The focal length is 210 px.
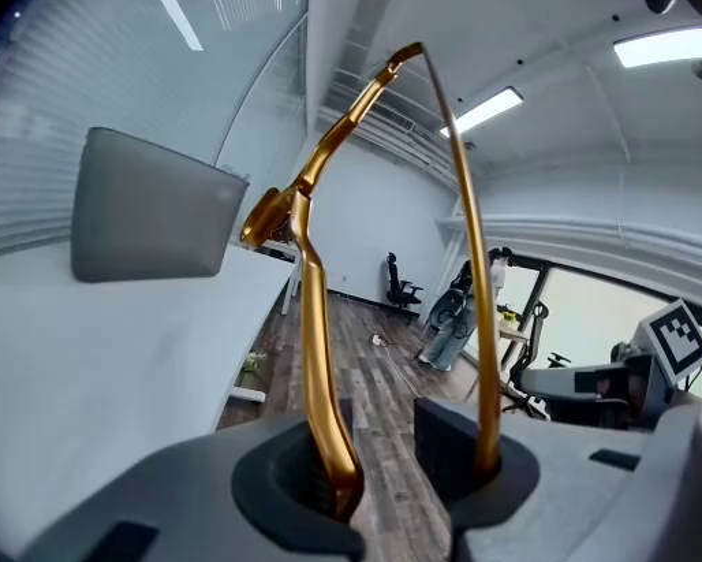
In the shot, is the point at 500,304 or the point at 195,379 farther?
the point at 500,304

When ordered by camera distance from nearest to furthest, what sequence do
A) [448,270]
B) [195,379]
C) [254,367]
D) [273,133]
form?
[195,379] → [254,367] → [273,133] → [448,270]

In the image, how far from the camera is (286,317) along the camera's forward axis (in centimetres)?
225.2

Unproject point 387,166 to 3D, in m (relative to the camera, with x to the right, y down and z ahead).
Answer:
(0.612, -2.125, 3.537)

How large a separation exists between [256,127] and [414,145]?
2.678 metres

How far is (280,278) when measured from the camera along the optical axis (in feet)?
2.332

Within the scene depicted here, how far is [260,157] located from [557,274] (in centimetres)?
369.4

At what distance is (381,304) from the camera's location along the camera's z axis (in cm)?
399.9

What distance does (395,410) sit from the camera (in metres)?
1.289

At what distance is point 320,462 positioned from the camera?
0.211ft

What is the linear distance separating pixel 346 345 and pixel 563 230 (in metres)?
2.726

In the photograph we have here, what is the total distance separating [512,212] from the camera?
2584 millimetres

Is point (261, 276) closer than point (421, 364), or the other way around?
point (261, 276)

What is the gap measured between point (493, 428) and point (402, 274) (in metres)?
4.058

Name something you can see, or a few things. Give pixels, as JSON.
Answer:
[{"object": "container", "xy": [153, 207]}]

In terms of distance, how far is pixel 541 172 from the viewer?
2.144m

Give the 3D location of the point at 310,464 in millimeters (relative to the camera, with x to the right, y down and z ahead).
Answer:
(-19, 72, 65)

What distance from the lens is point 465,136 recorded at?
2.655 meters
